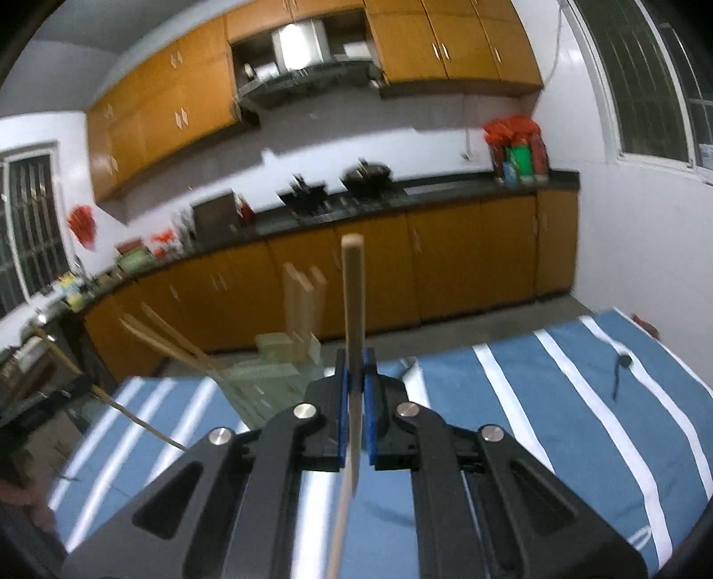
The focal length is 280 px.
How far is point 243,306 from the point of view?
1564 mm

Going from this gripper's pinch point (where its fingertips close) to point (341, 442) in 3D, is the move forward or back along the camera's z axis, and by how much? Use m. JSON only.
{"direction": "back", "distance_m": 0.062}

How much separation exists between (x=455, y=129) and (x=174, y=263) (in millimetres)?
2106

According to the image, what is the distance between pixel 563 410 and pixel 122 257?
2.724 m

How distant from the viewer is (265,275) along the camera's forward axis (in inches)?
58.27

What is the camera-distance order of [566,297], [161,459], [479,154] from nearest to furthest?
1. [161,459]
2. [566,297]
3. [479,154]

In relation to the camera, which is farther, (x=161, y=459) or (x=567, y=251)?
(x=567, y=251)

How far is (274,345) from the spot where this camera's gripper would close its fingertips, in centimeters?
22.2

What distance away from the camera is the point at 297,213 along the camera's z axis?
159.9 centimetres

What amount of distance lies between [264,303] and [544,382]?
148.1cm

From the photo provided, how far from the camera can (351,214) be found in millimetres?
1341

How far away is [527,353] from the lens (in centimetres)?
39.3

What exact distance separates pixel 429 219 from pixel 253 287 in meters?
1.045

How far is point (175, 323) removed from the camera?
5.373 ft

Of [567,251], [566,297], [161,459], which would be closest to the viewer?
[161,459]

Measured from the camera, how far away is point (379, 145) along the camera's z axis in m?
1.693

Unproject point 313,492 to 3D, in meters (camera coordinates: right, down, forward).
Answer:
(-0.049, 0.237, 0.255)

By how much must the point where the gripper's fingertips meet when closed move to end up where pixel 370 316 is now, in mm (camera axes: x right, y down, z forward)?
(89, 117, 1454)

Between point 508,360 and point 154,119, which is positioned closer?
point 508,360

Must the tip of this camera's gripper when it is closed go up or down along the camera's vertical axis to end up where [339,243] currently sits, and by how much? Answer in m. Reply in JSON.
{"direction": "up", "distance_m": 0.279}

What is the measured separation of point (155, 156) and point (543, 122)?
2726 millimetres

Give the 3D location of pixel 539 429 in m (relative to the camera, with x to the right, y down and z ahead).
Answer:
(0.237, 0.179, 0.258)

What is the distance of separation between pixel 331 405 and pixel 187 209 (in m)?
2.284

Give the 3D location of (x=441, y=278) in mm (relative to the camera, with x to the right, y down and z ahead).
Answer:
(479, -66, 1470)

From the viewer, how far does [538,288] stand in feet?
4.819

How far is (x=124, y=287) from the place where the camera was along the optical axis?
1.393 meters

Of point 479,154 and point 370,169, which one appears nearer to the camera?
point 370,169
